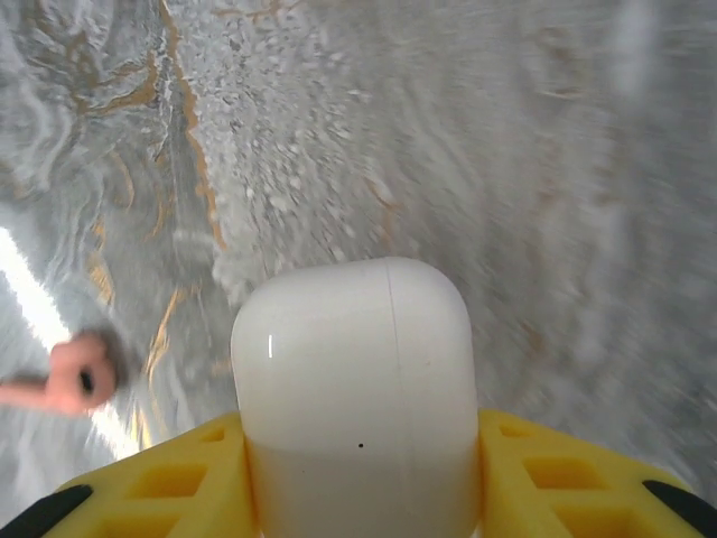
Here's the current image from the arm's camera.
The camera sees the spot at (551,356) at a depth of 5.5 inches.
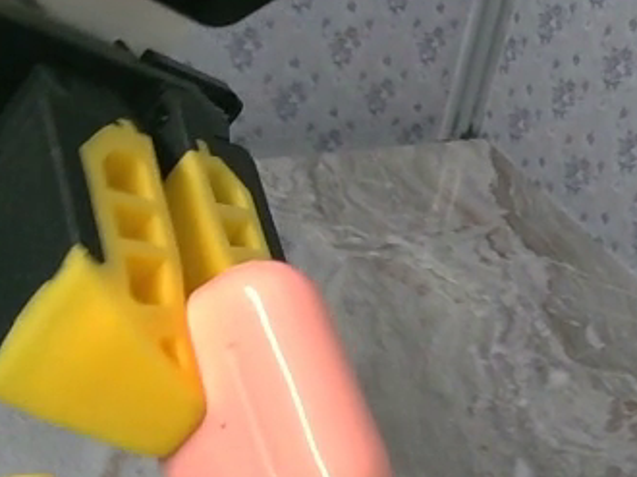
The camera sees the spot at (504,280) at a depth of 27.1 inches.
